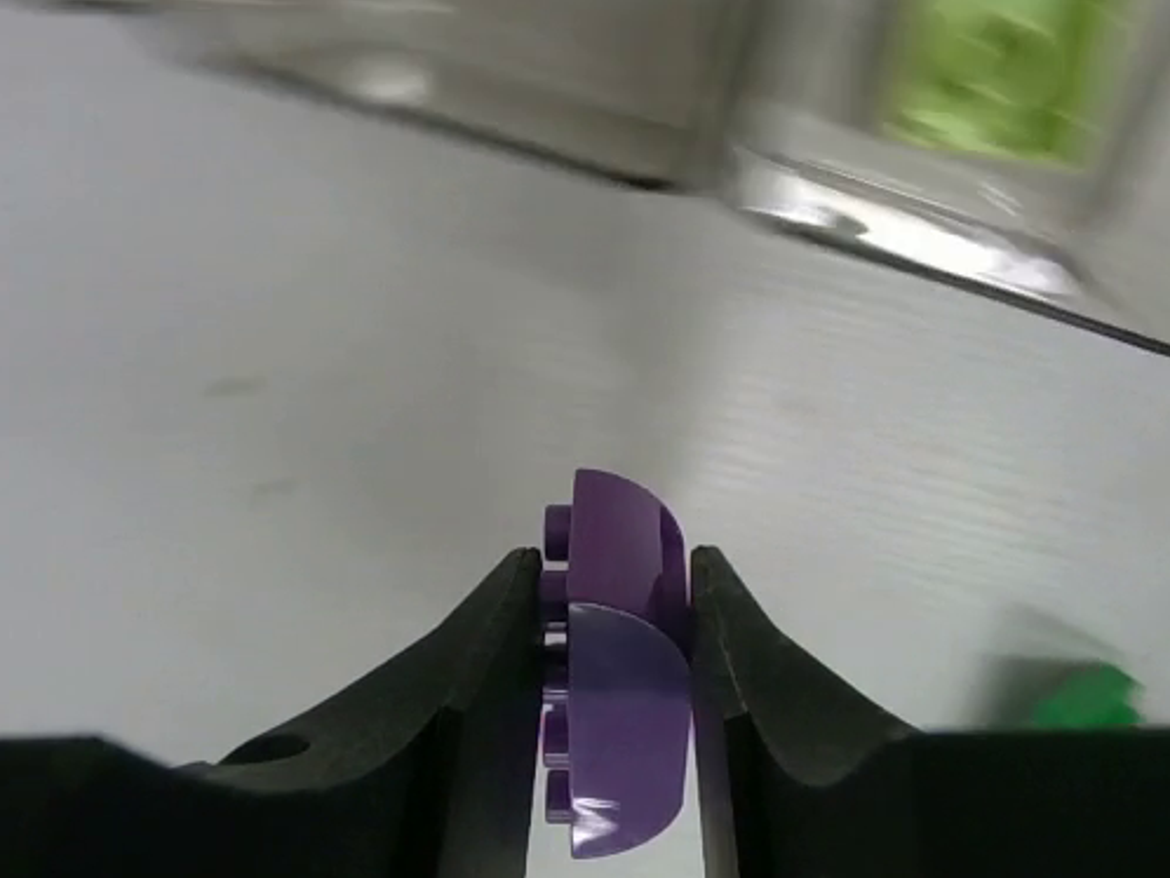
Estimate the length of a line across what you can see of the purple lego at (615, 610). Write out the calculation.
True size ≈ 6.1 cm
Edge pixels: (615, 477), (615, 853)
Apparent size = 853 - 477 = 376 px
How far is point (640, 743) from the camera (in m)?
0.137
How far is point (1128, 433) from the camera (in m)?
0.199
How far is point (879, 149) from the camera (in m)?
0.177
